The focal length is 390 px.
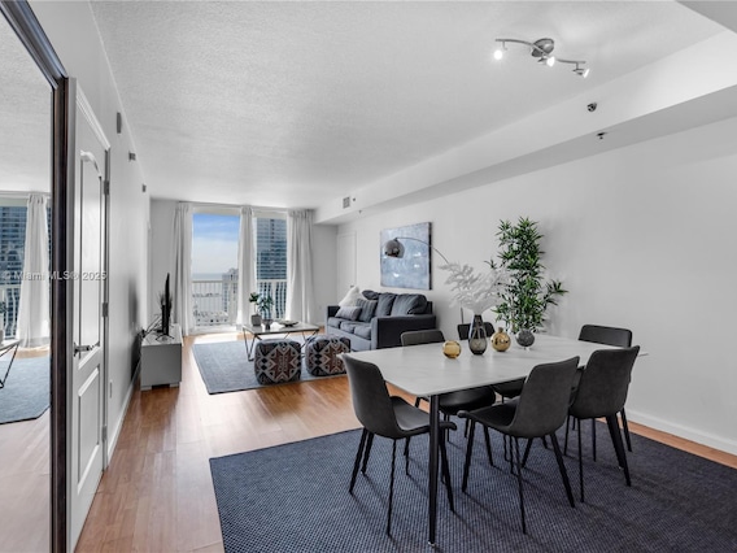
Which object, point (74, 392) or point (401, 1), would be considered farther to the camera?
point (401, 1)

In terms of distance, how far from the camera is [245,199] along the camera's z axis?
7445 millimetres

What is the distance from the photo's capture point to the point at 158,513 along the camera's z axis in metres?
2.04

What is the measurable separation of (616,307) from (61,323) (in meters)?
4.02

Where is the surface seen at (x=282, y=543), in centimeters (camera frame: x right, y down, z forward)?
(-41, 127, 183)

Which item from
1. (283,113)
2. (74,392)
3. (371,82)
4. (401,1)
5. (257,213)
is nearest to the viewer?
(74,392)

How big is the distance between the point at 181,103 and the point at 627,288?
416 cm

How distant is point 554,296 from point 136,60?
163 inches

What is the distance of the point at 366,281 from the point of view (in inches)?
307

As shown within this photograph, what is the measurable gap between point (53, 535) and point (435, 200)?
5.36 metres

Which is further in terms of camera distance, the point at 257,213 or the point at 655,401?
the point at 257,213

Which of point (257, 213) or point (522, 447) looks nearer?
point (522, 447)

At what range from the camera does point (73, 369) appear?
1.63m

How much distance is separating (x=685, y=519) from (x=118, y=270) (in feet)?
13.1

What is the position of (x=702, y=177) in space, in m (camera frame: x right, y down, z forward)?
(2.51, -0.75, 3.01)

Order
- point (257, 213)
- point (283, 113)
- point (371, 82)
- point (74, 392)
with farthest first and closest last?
point (257, 213), point (283, 113), point (371, 82), point (74, 392)

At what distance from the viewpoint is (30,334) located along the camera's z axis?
123 cm

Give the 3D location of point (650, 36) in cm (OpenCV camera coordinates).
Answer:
(171, -145, 242)

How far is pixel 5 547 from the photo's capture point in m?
1.08

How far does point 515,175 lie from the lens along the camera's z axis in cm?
447

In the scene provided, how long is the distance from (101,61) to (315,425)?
2.99 m

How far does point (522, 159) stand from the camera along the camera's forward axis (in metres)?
3.79

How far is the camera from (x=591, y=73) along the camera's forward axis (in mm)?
2836
